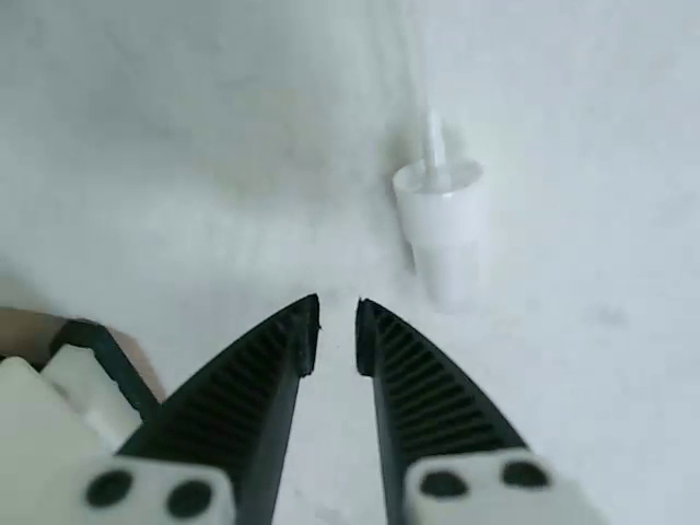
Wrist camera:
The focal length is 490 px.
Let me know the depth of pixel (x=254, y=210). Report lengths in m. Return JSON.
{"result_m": 0.157}
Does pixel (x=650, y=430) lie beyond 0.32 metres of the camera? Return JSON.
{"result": false}
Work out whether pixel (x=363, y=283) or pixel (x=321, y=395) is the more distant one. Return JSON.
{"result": "pixel (x=321, y=395)"}
